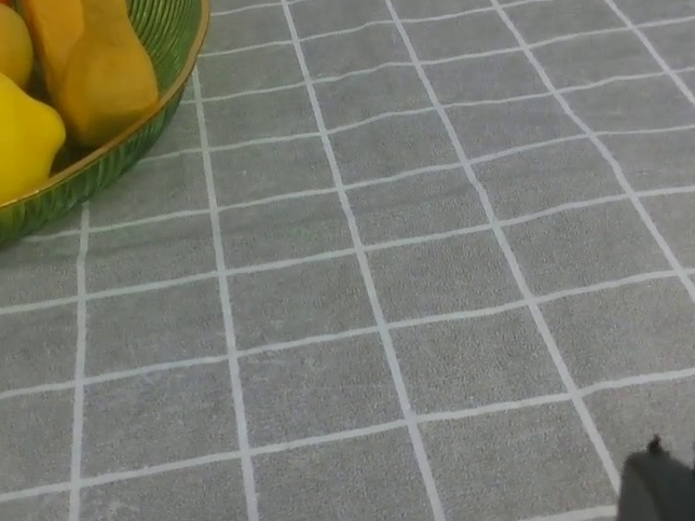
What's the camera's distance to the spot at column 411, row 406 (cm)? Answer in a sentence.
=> The estimated depth of the spot at column 411, row 406 from the camera is 28.1 cm.
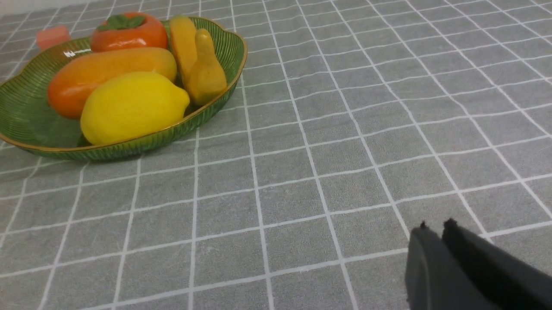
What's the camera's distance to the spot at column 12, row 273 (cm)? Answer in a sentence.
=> The estimated depth of the spot at column 12, row 273 from the camera is 26.8 cm.
